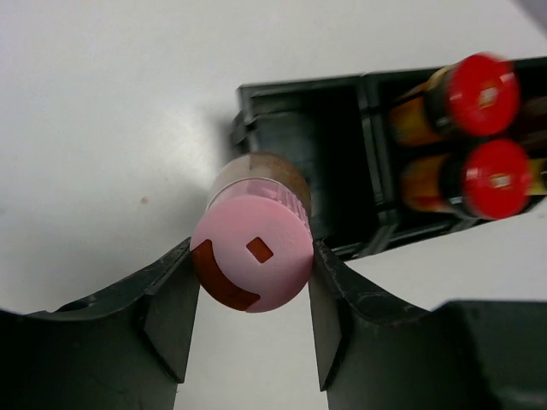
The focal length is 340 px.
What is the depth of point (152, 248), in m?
0.33
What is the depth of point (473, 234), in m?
0.44
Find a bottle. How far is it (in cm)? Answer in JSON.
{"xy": [251, 243], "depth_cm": 12.5}
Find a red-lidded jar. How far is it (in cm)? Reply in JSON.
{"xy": [470, 98], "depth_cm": 26.2}
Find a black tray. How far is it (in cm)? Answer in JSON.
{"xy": [326, 124], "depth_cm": 37.1}
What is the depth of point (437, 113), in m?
0.28
